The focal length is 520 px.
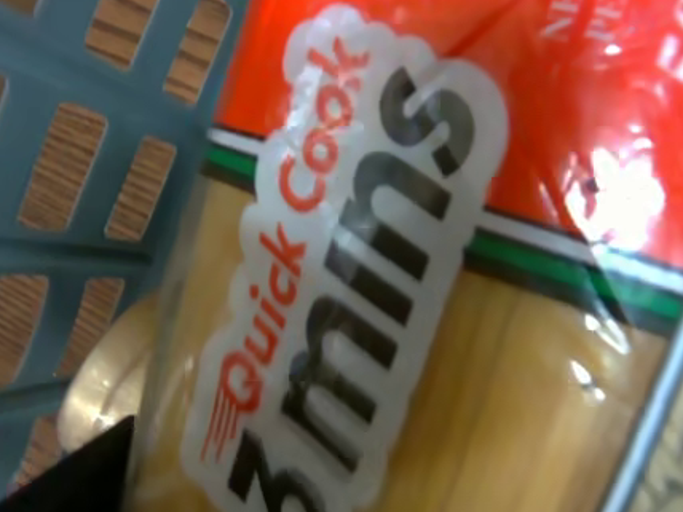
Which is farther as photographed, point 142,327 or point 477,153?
point 142,327

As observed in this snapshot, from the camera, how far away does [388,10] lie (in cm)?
6.5

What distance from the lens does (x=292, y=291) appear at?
67 millimetres

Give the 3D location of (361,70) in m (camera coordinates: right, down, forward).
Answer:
(0.003, -0.023, 0.066)

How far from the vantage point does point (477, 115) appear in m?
0.062

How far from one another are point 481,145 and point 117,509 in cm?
7.0

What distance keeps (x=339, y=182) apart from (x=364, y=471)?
0.118 feet

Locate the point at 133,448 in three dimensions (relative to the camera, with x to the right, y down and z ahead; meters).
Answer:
(-0.030, 0.027, 0.073)

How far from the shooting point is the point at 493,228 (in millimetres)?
60

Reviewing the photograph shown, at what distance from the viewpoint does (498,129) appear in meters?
0.061

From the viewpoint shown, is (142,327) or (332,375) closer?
(332,375)

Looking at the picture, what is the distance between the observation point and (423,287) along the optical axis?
62 mm

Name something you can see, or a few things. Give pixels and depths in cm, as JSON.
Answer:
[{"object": "quick-cook pasta packet", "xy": [434, 260], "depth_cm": 6.2}]

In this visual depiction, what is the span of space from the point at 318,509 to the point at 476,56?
59 mm

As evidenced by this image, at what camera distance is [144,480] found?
0.234ft

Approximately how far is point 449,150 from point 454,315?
2.0cm

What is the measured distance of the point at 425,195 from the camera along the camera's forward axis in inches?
2.46
